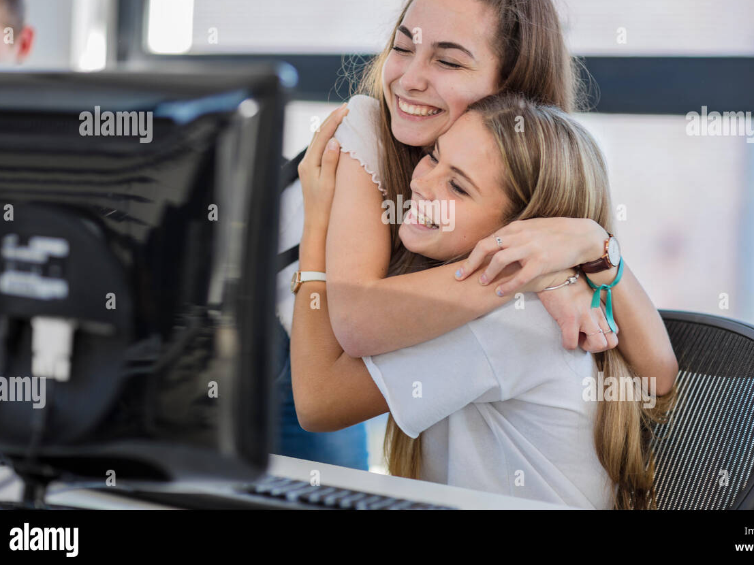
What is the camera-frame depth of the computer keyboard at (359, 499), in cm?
84.0
